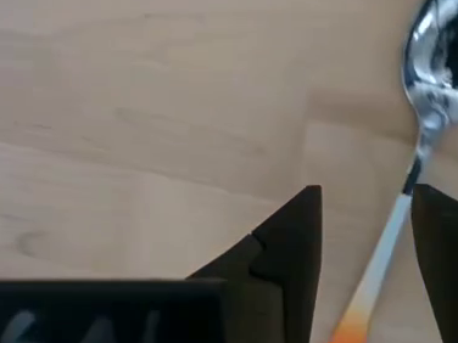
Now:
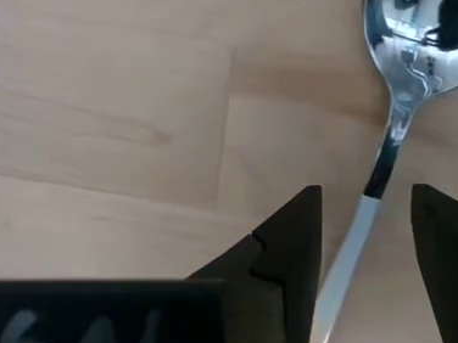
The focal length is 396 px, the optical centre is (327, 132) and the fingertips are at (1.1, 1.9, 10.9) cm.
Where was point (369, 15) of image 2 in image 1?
[405, 67]
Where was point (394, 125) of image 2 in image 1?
[421, 144]
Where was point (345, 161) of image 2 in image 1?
[387, 170]
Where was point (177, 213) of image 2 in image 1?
[262, 204]
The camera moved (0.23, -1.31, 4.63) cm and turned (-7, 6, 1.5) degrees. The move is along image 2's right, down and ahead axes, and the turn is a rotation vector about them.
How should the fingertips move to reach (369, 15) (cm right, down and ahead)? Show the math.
Match in image 1: (405, 67)
Lens distortion: small
With the camera's turn undone = (405, 67) rotated by (7, -6, -1.5) degrees = (362, 16)
Parallax in x = 362 - 369 = -7 px, too small to triangulate
Depth by eye ~ 10.7 cm
Right of the camera = (x - centre x) * depth / focal length = (369 - 327) * 10.7 / 396 = 1.1 cm
Down from the camera = (y - centre y) * depth / focal length = (15 - 132) * 10.7 / 396 = -3.2 cm
From the fingertips = (right, down, depth) - fingertips = (1.1, -3.2, 10.7) - (1.1, 1.9, 10.9) = (0.0, -5.1, -0.2) cm
Would closing now pinch that exact spot? no
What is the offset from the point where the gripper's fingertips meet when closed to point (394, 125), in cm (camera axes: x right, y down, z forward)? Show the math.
Match in image 1: (421, 144)
Lens distortion: small
With the camera's turn undone = (421, 144) rotated by (7, -6, -1.5) degrees = (378, 94)
Parallax in y = 94 - 125 = -31 px
Pixels from centre = 94 - 132 = -38 px
Depth = (focal length * move down - pixels from centre * move ahead) / parallax = (396 * (-1.31) - (-38) * 4.63) / (-31) = (-518.76 - (-175.94)) / (-31) = -342.82 / (-31) = 11.1 cm
Right of the camera = (x - centre x) * depth / focal length = (394 - 327) * 11.1 / 396 = 1.9 cm
Down from the camera = (y - centre y) * depth / focal length = (125 - 132) * 11.1 / 396 = -0.2 cm
From the fingertips = (right, down, depth) - fingertips = (1.9, -0.2, 11.1) - (1.1, 1.9, 10.9) = (0.8, -2.1, 0.2) cm
Would closing now pinch that exact spot? no
